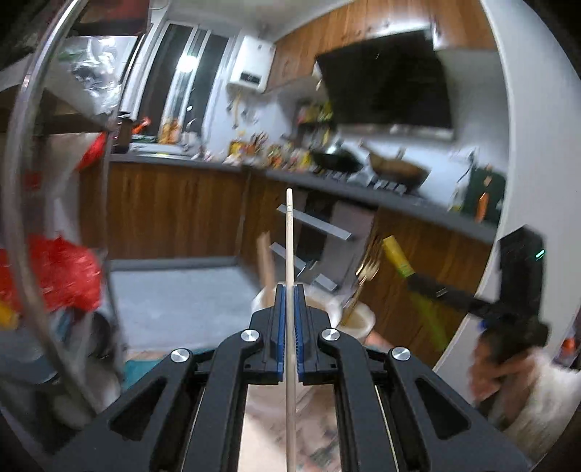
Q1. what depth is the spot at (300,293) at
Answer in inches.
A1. 4.5 inches

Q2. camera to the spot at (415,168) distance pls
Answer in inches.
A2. 32.7 inches

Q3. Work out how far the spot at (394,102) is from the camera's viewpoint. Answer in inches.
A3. 40.0 inches

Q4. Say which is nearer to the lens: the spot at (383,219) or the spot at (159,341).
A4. the spot at (383,219)

